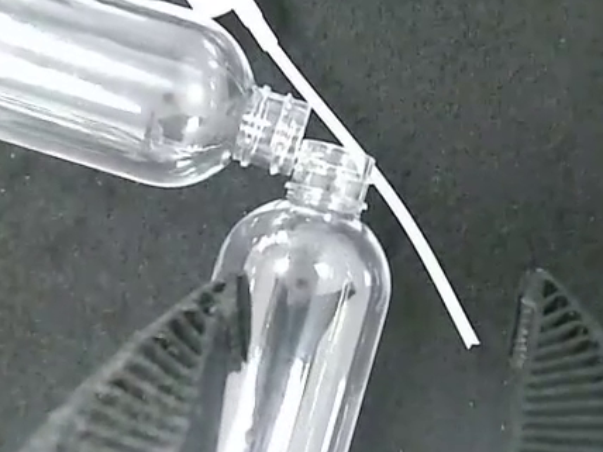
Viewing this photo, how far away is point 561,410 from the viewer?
93 millimetres

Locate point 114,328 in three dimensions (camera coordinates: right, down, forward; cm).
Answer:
(-5.1, 2.8, 17.7)

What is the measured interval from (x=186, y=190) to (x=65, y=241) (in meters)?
0.036

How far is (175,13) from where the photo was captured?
0.150 m

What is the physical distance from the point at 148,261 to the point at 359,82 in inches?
3.06

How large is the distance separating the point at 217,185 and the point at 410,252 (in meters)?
0.057

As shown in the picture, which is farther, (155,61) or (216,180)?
(216,180)

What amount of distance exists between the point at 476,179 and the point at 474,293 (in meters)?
0.032

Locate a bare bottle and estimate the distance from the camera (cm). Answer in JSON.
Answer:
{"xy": [295, 345], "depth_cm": 13.1}

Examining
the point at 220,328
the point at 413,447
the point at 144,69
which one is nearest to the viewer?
the point at 220,328

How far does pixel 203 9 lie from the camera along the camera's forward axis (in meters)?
0.170

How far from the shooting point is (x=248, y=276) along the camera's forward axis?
0.133 m

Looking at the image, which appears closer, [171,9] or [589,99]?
[171,9]

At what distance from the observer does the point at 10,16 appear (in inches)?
5.49

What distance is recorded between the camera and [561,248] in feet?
0.591

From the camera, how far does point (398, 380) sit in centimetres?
17.8

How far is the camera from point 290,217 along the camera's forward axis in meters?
0.136

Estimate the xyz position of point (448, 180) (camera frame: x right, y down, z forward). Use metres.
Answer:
(0.042, -0.013, 0.180)
